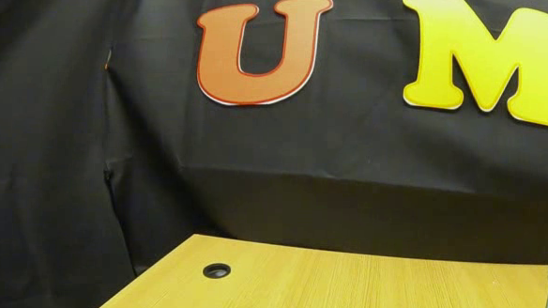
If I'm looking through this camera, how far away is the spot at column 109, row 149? 59.4 centimeters.
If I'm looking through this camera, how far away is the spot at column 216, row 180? 57.3 centimeters.
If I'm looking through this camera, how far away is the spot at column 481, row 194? 42.1 centimeters.
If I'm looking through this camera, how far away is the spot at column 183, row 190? 60.2 centimeters.
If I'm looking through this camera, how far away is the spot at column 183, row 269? 45.3 centimeters.
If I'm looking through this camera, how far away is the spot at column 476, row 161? 43.0 centimeters.
